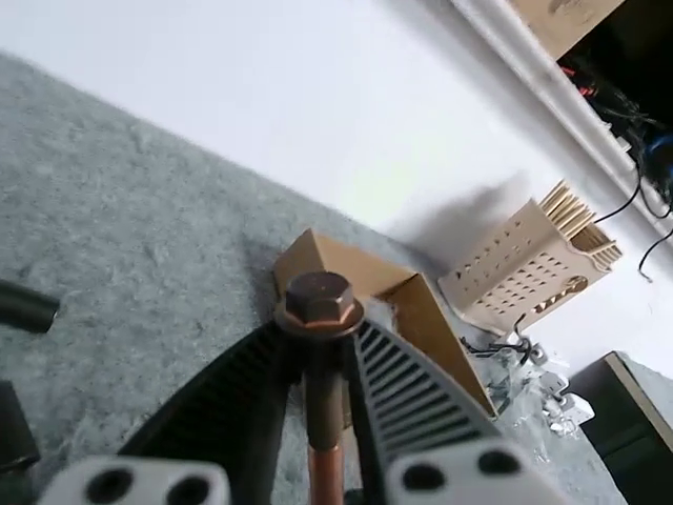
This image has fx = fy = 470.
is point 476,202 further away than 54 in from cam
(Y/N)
N
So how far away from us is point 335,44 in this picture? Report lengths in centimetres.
From the lens, point 335,44 is about 42.6 cm away.
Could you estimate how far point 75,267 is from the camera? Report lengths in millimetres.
The camera is separated from point 75,267 by 264 mm.
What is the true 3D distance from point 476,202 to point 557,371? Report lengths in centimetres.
The direct distance between point 476,202 and point 557,371 works out to 26.4 cm.
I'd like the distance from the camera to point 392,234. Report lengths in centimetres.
Point 392,234 appears at a camera distance of 63.0 cm.
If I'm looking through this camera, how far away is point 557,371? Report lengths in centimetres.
The distance from the camera to point 557,371 is 66.5 cm.
